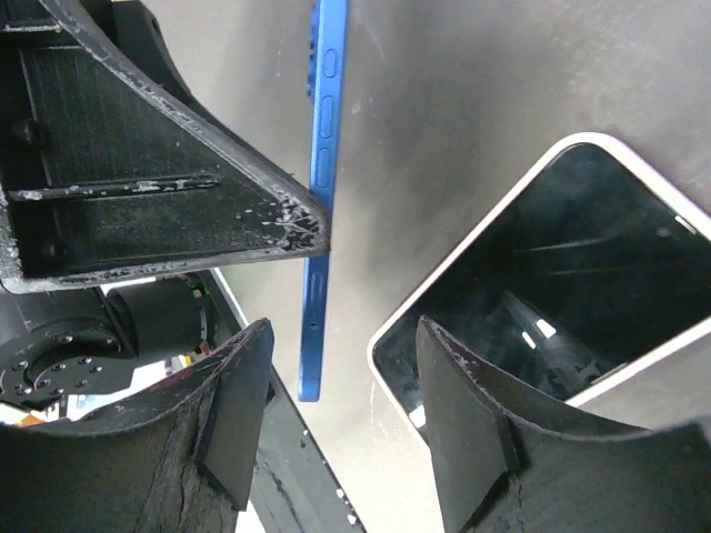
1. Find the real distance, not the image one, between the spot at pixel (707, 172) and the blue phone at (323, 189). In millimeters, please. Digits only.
118
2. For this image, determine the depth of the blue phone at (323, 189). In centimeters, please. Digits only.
12.8
